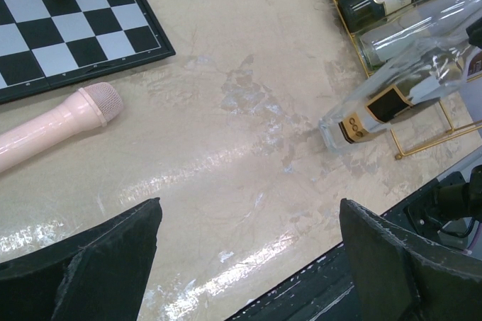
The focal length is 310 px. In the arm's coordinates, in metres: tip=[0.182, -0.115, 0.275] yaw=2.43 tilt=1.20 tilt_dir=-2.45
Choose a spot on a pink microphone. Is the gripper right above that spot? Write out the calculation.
Pink microphone: at (93, 105)
Going straight down, the gripper lands at: (168, 234)
Gap right in the image ≈ -0.102 m
Gap up in the image ≈ 0.132 m
Image right, in the arm's axes = (cos(yaw), sin(yaw)) = (cos(2.43), sin(2.43)) = (-0.757, 0.653)
Image up, in the arm's axes = (-sin(yaw), cos(yaw)) = (-0.653, -0.757)
Move = gap right × image right + gap up × image up = -0.102 × (-0.757, 0.653) + 0.132 × (-0.653, -0.757) = (-0.009, -0.167) m
Goal = tip + move = (0.182, -0.115) + (-0.009, -0.167) = (0.173, -0.282) m
Length of the move = √((-0.009)² + (-0.167)²) = 0.167 m
Lined up (within 0.02 m)? 0.167 ≥ 0.02, so no
